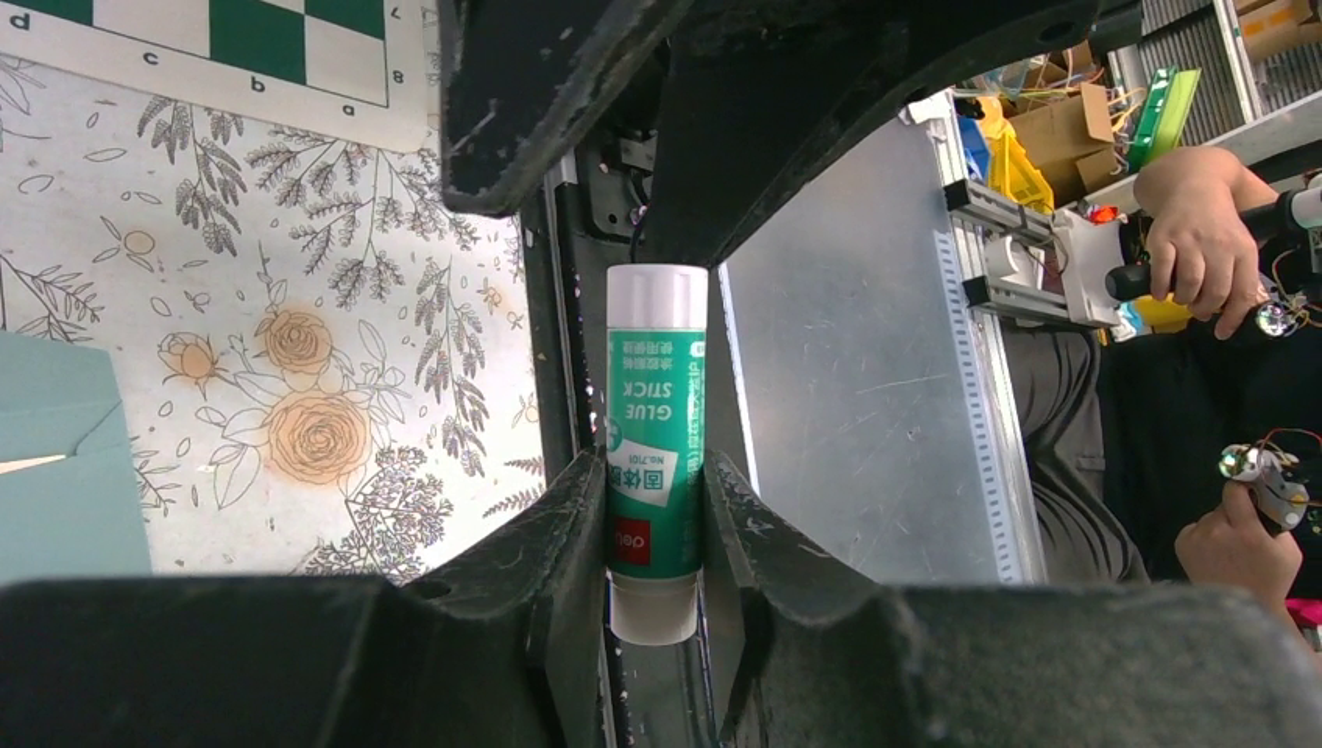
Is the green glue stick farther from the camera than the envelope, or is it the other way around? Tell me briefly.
Farther: the envelope
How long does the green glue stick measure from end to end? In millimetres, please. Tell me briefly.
Probably 73 millimeters.
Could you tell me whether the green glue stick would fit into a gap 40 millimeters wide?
yep
